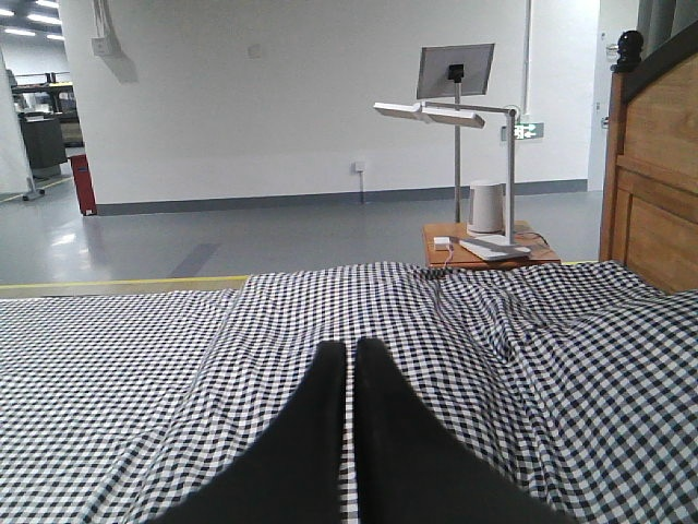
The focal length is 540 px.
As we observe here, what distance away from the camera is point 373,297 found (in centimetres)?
119.9

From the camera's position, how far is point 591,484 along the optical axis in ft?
2.239

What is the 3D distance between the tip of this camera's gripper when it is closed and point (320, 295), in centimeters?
114.9

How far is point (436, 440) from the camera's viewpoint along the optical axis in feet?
0.246

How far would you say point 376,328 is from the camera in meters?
1.026

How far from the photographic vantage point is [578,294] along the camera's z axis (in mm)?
1261

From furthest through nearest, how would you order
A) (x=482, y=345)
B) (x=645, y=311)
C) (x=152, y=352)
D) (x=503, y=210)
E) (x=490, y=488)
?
(x=503, y=210) → (x=152, y=352) → (x=482, y=345) → (x=645, y=311) → (x=490, y=488)

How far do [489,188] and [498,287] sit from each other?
60.4 centimetres

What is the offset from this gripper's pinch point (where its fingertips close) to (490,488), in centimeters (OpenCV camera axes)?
(1.6, -0.1, -5.6)

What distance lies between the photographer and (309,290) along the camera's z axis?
4.278 ft

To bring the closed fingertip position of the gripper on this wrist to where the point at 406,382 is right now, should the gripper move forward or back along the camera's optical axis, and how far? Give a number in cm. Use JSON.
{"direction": "back", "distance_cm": 3.1}

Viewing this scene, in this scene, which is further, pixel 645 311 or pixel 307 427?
pixel 645 311

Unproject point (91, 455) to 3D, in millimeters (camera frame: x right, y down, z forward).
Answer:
(-418, 341, 876)

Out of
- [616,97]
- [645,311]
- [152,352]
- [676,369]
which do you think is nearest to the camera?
[676,369]

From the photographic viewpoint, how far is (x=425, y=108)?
135.5 cm

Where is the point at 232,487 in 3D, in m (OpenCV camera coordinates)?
(-0.014, 0.028, 0.063)

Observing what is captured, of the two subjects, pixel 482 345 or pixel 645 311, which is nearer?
pixel 645 311

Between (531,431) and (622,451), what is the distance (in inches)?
5.39

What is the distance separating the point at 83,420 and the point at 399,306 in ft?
2.078

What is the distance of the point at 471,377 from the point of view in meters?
0.880

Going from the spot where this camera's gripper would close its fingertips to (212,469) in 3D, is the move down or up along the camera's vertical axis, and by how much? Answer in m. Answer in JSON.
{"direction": "down", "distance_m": 0.267}

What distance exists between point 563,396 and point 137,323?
3.316 ft

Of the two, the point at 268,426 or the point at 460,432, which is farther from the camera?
the point at 460,432

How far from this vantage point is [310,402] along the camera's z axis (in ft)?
0.274

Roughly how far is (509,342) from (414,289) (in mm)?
292

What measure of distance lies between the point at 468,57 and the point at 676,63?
0.946m

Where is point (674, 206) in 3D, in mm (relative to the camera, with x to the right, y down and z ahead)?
(670, -77, 1130)
